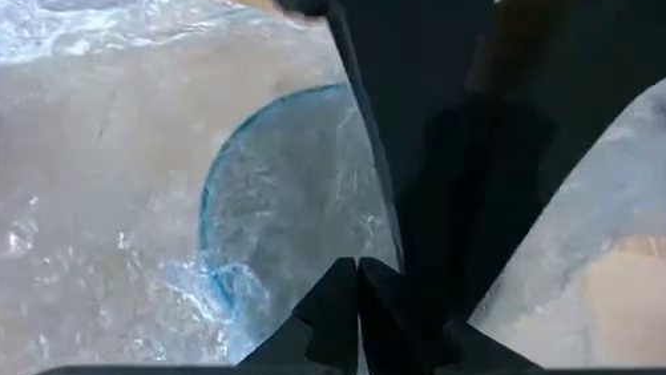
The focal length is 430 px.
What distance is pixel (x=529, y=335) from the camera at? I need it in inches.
8.7 inches

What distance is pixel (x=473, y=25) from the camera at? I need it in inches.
2.9 inches

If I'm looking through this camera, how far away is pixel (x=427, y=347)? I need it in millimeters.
62 millimeters

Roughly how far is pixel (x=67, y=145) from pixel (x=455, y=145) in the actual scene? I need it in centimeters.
23.1 centimeters

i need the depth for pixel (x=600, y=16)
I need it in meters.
0.071 meters

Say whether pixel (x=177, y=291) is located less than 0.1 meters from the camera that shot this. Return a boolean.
false

